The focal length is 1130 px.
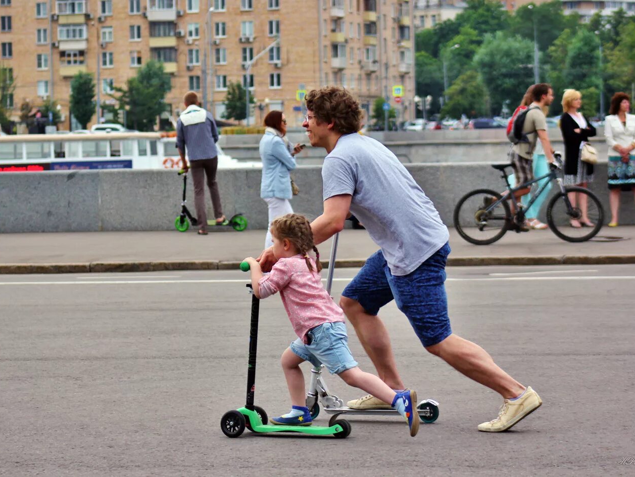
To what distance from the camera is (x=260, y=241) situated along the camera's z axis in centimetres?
1489

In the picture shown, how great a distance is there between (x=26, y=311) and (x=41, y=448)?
183 inches

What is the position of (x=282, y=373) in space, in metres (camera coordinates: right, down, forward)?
(-0.20, 0.79, 6.65)

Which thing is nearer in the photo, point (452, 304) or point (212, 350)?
point (212, 350)

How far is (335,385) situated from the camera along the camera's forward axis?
6.35 m

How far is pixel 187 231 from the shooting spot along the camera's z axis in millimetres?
16669

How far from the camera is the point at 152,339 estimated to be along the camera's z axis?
7942mm

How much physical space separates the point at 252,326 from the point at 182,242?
10.1 metres

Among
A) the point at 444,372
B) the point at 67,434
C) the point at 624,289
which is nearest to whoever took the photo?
the point at 67,434

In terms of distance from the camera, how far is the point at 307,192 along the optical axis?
16.7 meters

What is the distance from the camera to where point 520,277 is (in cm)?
1122

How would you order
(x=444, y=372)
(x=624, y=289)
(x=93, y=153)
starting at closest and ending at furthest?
(x=444, y=372) → (x=624, y=289) → (x=93, y=153)

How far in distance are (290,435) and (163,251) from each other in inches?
353

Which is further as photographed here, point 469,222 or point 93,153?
point 93,153

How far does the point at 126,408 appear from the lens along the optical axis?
5.83m

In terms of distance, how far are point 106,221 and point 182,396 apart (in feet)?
37.6

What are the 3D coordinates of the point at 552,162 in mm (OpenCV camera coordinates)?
(2829, -911, 13631)

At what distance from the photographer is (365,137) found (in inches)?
203

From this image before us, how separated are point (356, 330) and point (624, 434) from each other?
1.34 m

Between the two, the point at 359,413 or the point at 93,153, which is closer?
the point at 359,413

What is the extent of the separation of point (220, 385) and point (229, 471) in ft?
5.78

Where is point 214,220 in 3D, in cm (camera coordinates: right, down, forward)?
(-149, -26, 1633)

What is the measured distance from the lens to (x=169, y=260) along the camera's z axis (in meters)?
13.0
